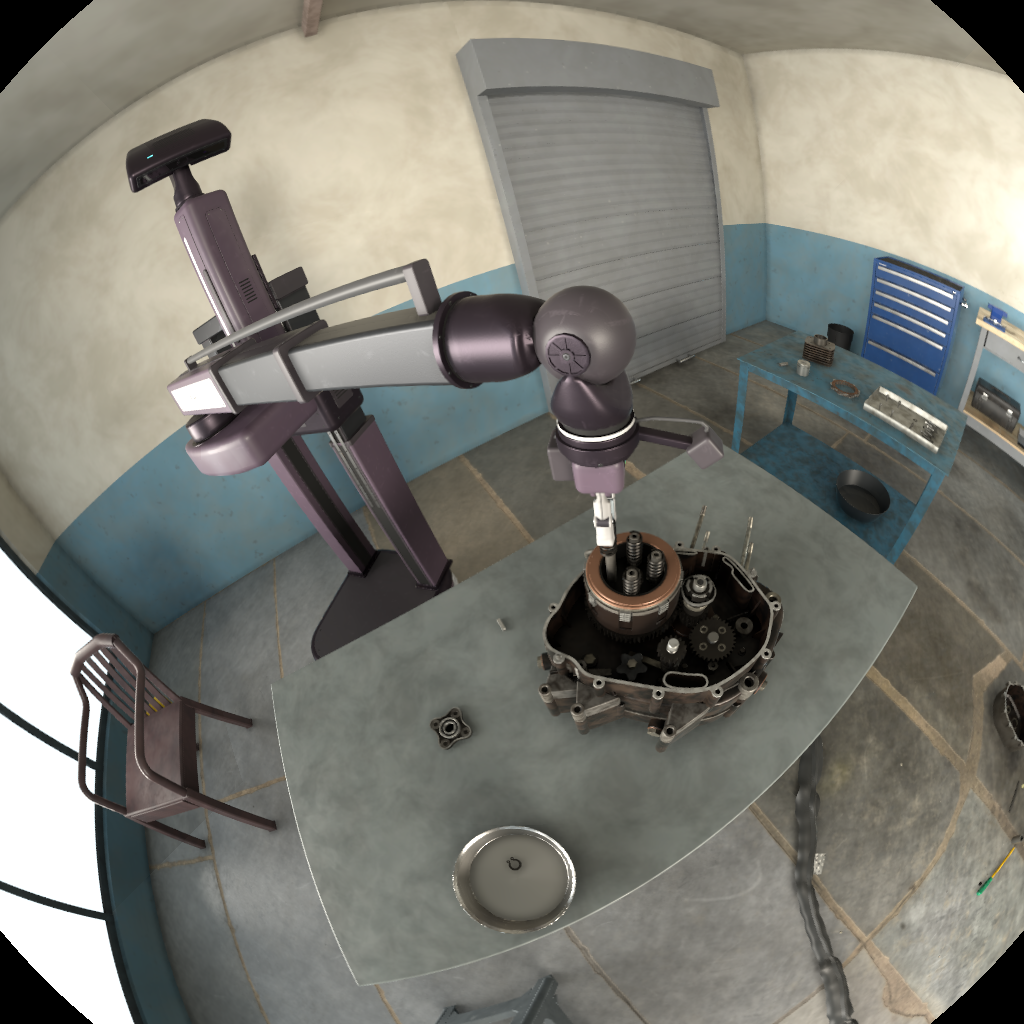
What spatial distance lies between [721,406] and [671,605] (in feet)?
7.422

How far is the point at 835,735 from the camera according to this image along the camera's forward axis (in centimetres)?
85.8

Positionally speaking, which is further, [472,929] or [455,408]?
[455,408]

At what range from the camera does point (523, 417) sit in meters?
2.503

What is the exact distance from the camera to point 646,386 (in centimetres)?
254.6

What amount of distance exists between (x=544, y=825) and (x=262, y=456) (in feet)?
2.661

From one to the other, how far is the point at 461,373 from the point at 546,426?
86.97 inches

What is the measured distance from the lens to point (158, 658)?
176.2cm

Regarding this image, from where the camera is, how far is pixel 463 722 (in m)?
0.531

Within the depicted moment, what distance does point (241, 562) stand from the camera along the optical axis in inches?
81.55

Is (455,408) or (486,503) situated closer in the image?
(486,503)

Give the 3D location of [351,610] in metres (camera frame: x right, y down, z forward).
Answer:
(-0.607, 0.373, 1.394)

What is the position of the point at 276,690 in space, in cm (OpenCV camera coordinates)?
(-46.1, 34.9, 63.2)

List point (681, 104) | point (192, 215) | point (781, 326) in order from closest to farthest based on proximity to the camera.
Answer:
point (192, 215) < point (681, 104) < point (781, 326)

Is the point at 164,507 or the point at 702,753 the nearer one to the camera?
the point at 702,753

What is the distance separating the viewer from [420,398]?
2.110 m

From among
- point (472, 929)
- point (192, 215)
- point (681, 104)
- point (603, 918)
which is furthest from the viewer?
point (681, 104)

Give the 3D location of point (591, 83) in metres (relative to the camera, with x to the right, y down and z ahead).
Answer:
(0.417, -2.250, 1.184)

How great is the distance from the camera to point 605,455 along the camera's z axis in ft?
0.955

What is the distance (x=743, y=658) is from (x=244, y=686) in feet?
6.810

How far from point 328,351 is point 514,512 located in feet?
5.364

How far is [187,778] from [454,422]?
220.1 centimetres

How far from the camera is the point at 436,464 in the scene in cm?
239.8
